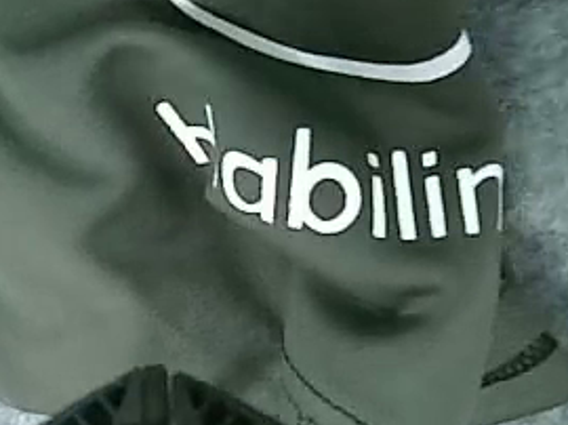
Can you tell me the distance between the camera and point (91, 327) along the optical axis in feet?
0.569

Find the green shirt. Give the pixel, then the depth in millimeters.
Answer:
(209, 85), 155 millimeters

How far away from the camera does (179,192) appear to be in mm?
166

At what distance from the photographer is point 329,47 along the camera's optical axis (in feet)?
0.503

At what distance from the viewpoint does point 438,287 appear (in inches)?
6.21

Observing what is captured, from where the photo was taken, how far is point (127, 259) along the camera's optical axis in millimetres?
167

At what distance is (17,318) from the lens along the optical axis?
0.178 m

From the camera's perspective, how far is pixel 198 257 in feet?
0.556

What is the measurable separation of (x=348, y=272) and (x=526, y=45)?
0.194 feet

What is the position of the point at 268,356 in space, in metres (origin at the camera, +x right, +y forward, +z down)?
(-0.003, 0.174, 0.026)

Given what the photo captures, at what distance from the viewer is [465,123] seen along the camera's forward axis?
158 millimetres

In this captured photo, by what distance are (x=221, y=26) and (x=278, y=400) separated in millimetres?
68

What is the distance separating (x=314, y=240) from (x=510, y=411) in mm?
67

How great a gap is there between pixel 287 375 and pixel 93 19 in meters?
0.071

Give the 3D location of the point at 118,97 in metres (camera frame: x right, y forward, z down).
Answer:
(-0.028, 0.159, -0.019)
